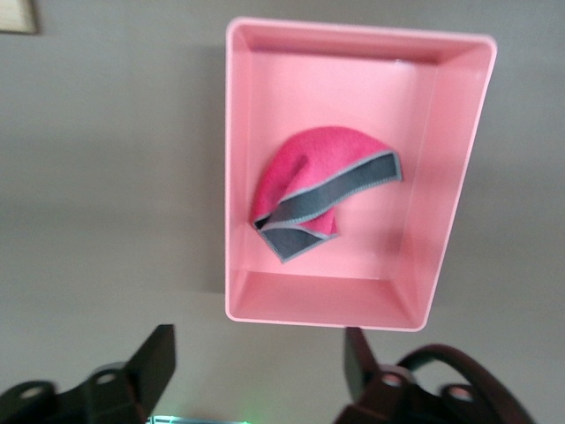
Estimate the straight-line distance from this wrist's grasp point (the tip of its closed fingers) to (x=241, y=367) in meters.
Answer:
0.451

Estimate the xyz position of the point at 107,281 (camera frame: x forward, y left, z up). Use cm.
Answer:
(51.0, 26.6, -10.2)

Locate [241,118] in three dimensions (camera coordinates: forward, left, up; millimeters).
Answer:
(379, 48, 105)

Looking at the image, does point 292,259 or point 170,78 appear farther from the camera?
point 292,259

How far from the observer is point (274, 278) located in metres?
0.490

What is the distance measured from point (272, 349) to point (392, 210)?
292mm

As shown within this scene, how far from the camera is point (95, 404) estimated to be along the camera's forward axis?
0.097 metres

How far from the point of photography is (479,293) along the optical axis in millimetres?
508

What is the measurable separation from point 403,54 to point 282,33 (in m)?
0.145

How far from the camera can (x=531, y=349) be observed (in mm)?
543

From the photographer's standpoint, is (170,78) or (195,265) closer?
(170,78)

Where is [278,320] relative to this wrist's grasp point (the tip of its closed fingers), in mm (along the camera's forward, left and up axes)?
(247, -3, -69)

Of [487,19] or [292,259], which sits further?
[292,259]

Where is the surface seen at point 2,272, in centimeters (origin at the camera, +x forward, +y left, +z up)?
(50.7, 42.3, -8.8)

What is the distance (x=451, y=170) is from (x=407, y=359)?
27.0 centimetres

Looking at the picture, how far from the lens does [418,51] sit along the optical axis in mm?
363

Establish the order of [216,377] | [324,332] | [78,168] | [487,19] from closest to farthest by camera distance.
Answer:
[487,19] → [78,168] → [324,332] → [216,377]

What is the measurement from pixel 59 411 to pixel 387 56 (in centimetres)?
42.0

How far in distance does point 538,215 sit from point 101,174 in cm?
59.3

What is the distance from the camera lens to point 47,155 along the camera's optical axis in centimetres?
44.4

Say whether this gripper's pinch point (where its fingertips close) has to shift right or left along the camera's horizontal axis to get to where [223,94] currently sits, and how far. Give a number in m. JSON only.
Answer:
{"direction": "left", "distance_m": 0.063}

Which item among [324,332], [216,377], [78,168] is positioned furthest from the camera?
[216,377]

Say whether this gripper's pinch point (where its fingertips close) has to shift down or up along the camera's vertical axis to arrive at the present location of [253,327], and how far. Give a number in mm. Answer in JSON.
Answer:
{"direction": "down", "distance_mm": 119}

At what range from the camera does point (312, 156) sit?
39.0 cm

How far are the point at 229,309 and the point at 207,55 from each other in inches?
11.85

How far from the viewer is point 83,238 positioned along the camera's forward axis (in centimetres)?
48.6

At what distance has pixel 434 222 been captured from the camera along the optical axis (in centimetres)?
39.9
